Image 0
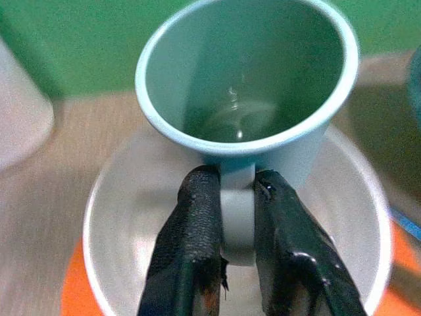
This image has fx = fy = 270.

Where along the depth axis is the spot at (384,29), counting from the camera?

282 mm.

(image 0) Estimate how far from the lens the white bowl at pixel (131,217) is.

185 mm.

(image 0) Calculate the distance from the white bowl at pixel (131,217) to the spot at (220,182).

120 mm.

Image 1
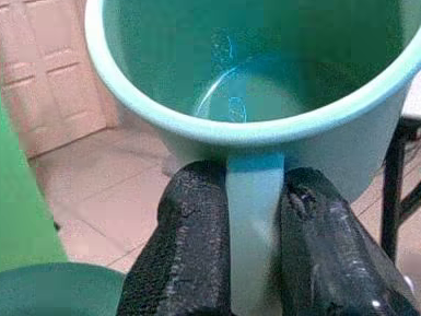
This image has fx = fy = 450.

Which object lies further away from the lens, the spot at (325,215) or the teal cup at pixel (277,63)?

The teal cup at pixel (277,63).

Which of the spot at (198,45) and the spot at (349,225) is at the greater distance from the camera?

The spot at (198,45).

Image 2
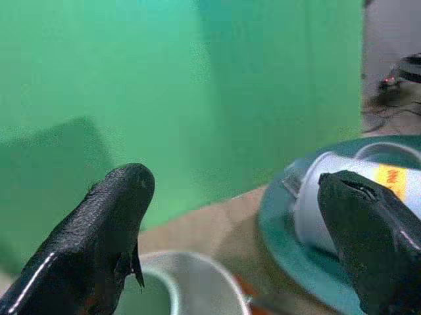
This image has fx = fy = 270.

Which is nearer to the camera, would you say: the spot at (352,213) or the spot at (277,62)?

The spot at (352,213).

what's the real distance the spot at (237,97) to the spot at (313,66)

114 mm.

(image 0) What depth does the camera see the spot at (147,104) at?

88 mm.

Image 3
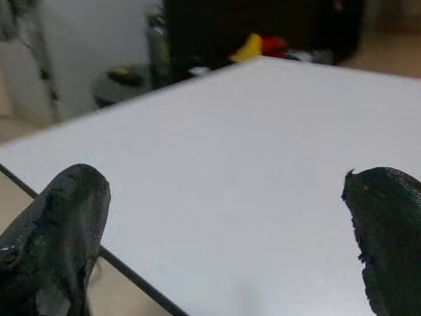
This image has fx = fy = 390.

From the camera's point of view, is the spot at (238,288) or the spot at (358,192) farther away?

The spot at (238,288).

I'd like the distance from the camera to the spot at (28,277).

62 mm.

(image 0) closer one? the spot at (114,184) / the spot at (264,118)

The spot at (264,118).

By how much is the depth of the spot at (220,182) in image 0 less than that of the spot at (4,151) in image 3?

466 mm.

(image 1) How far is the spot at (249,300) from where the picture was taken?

86 mm.

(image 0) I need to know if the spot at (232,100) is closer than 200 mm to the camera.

Yes.

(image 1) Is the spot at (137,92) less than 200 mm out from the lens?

Yes.

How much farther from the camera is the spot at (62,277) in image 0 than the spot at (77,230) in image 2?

152 mm.

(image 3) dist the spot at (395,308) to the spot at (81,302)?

64 mm.

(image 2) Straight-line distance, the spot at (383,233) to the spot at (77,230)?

74 mm.

